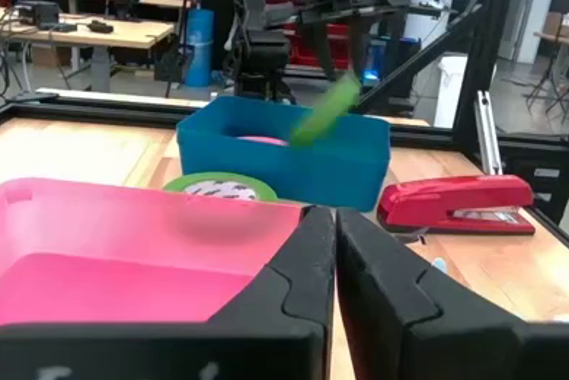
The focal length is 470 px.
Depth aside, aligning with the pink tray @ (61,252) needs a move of 0.210m left and 0.165m down.
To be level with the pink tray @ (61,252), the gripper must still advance 0.251m.
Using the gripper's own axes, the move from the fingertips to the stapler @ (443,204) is 0.148m right, 0.170m down and 0.356m forward.
